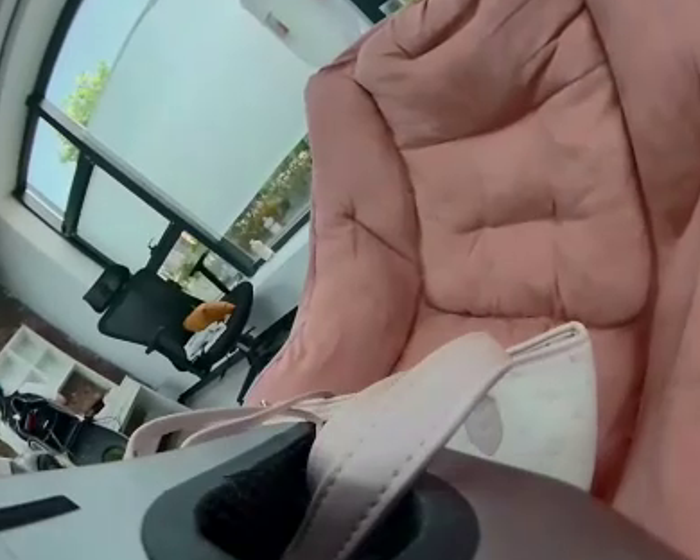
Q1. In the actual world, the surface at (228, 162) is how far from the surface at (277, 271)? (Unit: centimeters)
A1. 79.3

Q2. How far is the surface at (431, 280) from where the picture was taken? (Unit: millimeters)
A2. 486

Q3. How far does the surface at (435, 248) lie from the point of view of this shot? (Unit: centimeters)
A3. 47.6

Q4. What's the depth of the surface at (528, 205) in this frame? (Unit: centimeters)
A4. 35.2

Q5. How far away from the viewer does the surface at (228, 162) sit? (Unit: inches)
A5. 62.6

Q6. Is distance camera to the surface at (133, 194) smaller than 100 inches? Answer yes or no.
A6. Yes

